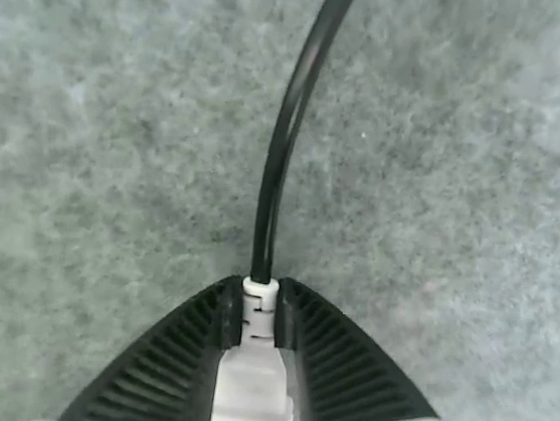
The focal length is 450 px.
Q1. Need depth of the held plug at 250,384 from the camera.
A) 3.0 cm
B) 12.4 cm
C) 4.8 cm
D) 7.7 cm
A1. B

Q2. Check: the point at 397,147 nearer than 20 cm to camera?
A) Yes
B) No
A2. A

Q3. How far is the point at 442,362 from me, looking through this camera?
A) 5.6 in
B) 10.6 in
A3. A

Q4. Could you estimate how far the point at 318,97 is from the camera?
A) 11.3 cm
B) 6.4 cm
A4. A

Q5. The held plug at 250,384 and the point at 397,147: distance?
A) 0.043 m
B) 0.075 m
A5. B

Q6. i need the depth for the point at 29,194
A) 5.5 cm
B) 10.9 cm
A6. B

